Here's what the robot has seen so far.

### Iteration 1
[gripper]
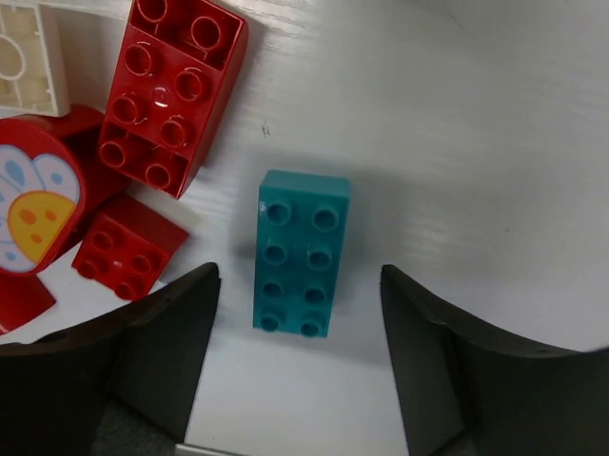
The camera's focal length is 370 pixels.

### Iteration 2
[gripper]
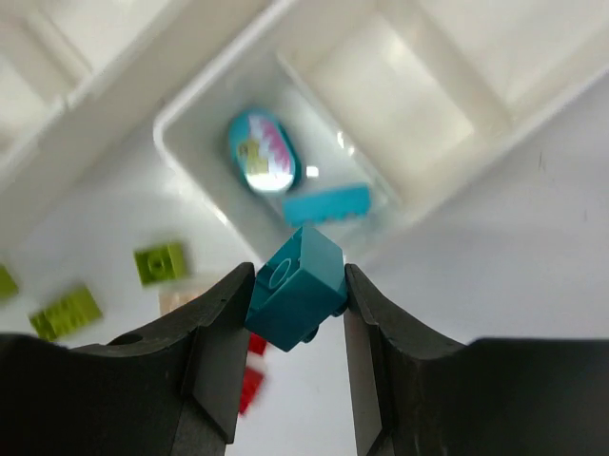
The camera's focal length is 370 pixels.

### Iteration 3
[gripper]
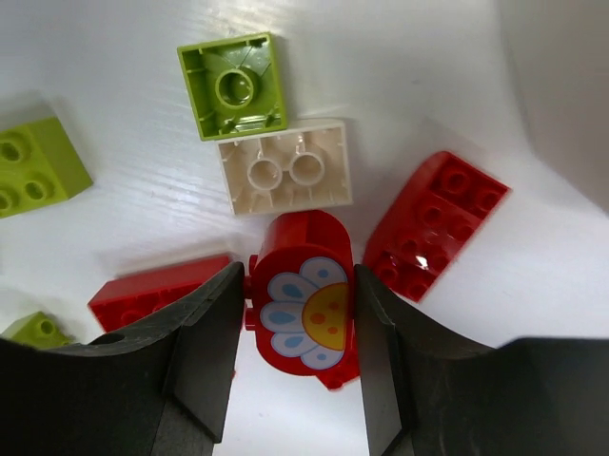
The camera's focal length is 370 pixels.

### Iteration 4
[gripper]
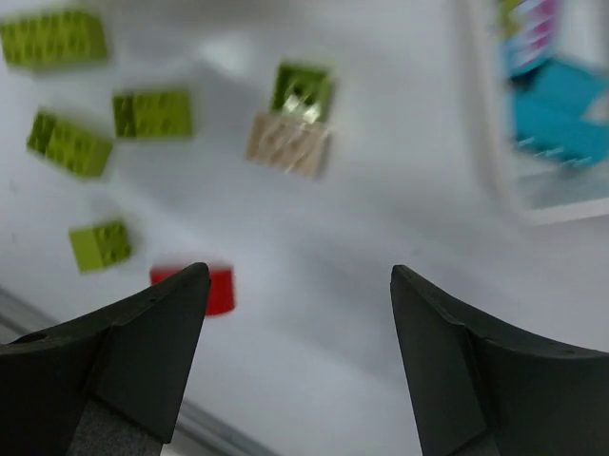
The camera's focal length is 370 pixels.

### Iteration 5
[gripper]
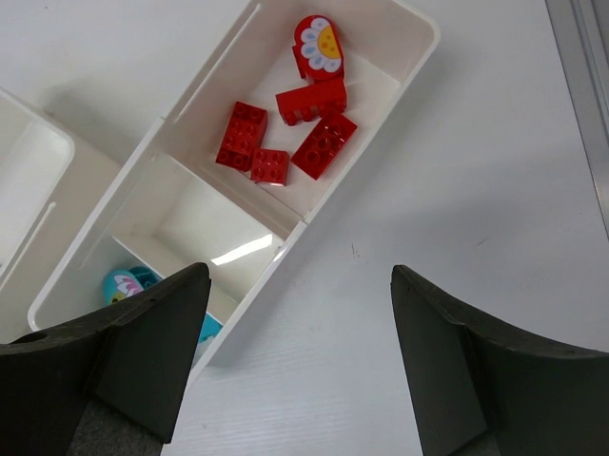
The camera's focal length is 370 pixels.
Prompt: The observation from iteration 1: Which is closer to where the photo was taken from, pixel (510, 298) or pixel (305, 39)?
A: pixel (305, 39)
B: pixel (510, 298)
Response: A: pixel (305, 39)

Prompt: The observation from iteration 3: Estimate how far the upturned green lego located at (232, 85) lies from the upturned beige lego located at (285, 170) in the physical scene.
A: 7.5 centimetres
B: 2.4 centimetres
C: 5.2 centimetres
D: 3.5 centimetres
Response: D: 3.5 centimetres

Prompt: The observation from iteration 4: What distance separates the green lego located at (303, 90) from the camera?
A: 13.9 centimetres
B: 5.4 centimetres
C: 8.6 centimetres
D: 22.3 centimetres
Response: D: 22.3 centimetres

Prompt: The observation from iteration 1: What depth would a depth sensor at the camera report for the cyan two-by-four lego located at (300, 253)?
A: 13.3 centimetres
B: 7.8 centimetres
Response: A: 13.3 centimetres

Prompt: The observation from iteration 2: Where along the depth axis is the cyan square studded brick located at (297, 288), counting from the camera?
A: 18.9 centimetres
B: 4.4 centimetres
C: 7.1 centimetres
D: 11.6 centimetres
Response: D: 11.6 centimetres

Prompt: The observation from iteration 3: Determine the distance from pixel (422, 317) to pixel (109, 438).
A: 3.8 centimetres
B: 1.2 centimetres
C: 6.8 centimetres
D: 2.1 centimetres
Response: C: 6.8 centimetres

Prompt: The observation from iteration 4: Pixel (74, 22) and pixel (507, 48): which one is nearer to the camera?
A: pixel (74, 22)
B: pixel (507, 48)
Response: B: pixel (507, 48)

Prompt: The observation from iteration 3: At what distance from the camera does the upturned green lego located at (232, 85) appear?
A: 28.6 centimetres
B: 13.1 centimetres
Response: B: 13.1 centimetres

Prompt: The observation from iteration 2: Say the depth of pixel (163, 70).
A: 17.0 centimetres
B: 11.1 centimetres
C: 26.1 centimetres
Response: C: 26.1 centimetres

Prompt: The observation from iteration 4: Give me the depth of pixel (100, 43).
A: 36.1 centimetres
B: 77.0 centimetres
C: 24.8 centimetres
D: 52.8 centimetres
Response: C: 24.8 centimetres

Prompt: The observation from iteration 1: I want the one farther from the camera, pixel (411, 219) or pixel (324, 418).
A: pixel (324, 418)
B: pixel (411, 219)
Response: A: pixel (324, 418)

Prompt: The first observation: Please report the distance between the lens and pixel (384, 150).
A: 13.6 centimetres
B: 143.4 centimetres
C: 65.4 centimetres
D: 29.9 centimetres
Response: A: 13.6 centimetres

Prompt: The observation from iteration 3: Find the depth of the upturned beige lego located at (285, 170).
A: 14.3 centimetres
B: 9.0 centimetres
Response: A: 14.3 centimetres

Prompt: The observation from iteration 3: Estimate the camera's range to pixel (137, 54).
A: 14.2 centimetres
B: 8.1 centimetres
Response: A: 14.2 centimetres

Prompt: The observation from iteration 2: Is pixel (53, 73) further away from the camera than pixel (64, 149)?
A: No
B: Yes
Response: B: Yes

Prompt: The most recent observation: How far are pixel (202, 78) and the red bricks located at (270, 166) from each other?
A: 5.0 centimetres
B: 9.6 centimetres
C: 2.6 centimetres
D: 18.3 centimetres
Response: B: 9.6 centimetres

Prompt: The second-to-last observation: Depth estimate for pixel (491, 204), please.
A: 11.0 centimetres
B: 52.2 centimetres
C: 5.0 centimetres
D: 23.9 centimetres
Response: D: 23.9 centimetres

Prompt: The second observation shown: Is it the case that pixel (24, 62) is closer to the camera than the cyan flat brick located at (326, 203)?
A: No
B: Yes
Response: A: No

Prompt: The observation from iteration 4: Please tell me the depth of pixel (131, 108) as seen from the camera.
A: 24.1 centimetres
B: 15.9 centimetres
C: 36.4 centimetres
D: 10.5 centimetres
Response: A: 24.1 centimetres

